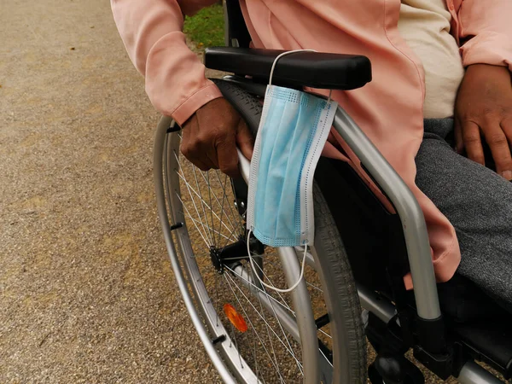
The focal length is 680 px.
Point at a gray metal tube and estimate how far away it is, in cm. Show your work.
Position in the image: (403, 211)
Edge pixels: (340, 107), (440, 313)
Apparent span = √((440 − 340)² + (313 − 107)²) = 229 px
Physical span ≈ 24.2 cm
Distance = focal length × physical span ÷ apparent span = 680 × 24.2 ÷ 229 = 71.9 cm
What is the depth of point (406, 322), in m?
0.801
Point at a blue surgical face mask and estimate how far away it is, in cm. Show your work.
Position in the image: (288, 165)
Edge pixels: (276, 246), (298, 90)
Apparent span = √((298 − 276)² + (246 − 90)²) = 158 px
Physical span ≈ 17.1 cm
Distance = focal length × physical span ÷ apparent span = 680 × 17.1 ÷ 158 = 73.6 cm
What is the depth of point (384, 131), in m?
0.832
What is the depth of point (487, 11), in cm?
99.5
